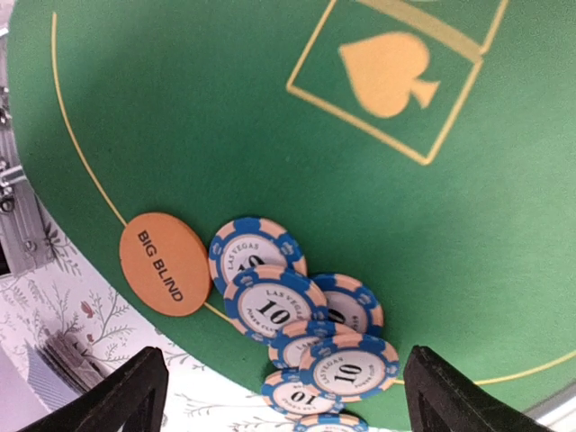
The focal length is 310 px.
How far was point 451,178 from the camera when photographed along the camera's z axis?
0.094 m

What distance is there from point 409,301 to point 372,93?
0.252 ft

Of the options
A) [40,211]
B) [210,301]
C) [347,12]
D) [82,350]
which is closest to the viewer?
[347,12]

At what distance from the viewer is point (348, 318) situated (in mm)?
110

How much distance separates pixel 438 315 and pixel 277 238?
0.070m

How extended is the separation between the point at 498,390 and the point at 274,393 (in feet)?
0.356

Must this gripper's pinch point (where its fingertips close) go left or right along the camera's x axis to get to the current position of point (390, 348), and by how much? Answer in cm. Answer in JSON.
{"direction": "right", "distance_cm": 3.9}

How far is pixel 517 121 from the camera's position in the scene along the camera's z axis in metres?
0.083

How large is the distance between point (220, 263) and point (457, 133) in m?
0.100

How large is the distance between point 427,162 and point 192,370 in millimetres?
150

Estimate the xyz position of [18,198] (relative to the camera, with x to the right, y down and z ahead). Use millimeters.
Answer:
(-156, -8, 132)

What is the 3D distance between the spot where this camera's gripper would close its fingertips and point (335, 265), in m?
0.040

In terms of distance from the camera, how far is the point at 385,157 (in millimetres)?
98

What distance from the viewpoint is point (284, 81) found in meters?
0.099

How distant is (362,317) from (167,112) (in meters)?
0.110

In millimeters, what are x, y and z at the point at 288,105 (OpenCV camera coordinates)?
(1, -36, 101)

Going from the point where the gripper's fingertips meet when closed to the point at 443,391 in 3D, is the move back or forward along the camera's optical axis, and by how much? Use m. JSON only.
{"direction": "back", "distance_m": 0.027}

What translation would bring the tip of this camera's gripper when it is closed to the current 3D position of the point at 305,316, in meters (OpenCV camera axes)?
(0.007, -0.014, 0.014)

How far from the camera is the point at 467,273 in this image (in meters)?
0.099

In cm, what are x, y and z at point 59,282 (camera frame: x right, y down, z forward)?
(-14.7, 4.6, 16.0)

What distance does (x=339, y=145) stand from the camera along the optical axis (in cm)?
10.0

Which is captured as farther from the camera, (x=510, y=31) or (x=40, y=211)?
(x=40, y=211)

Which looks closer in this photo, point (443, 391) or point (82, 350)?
point (443, 391)

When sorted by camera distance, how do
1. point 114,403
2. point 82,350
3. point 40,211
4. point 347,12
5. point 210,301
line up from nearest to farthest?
point 114,403
point 347,12
point 210,301
point 40,211
point 82,350

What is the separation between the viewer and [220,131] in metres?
0.109

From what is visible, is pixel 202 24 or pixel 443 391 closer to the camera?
pixel 443 391

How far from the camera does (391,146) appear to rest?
0.096 meters
